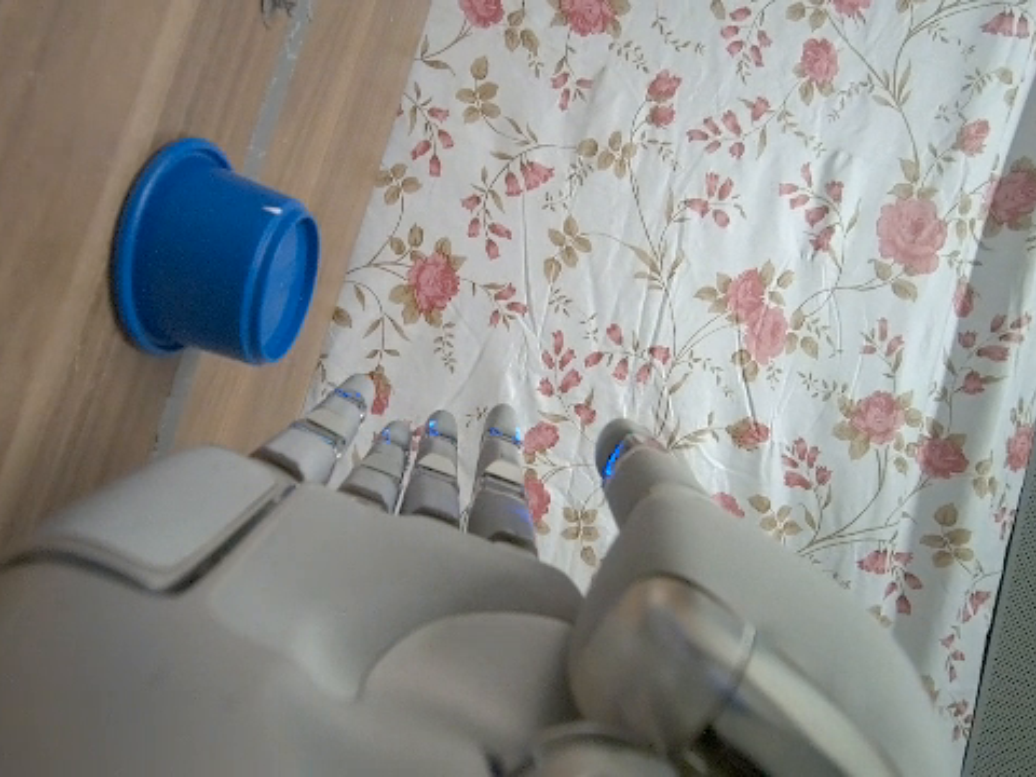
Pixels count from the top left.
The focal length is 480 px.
What's the minimum gripper opening that fits around the cap at (210,253)? Roughly is fine. 0.08 m
